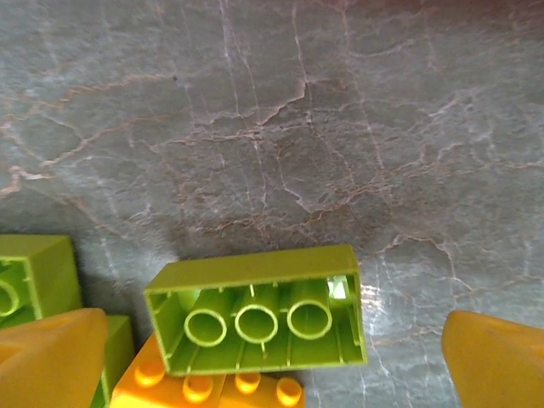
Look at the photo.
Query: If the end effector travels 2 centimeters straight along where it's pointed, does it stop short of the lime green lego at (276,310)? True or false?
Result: false
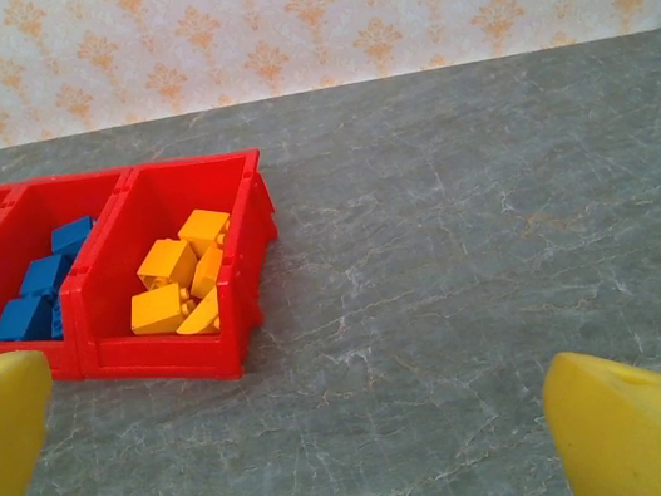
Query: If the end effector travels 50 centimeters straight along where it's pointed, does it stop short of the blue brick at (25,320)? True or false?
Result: false
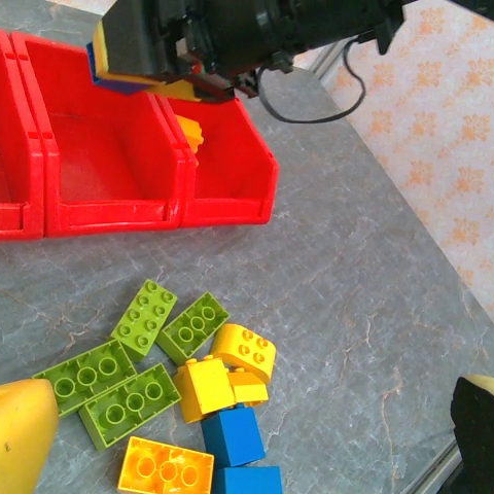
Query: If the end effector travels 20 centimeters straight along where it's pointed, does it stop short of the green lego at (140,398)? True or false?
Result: false
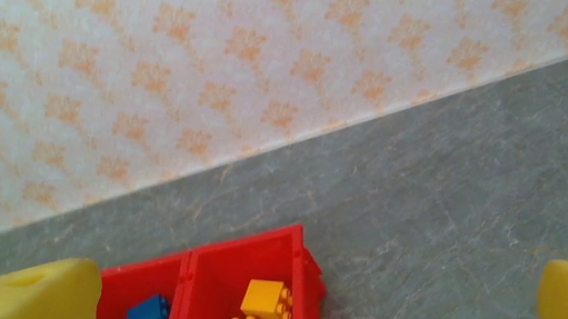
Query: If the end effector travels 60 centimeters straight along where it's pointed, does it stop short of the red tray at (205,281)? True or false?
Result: false
